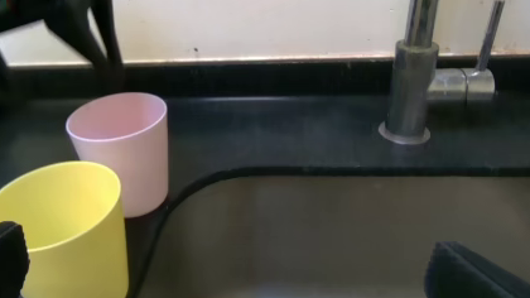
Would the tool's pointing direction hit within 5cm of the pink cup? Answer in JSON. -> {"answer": false}
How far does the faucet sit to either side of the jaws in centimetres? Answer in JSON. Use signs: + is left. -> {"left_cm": -16.9}
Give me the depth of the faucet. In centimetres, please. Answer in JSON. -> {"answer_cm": 35.2}
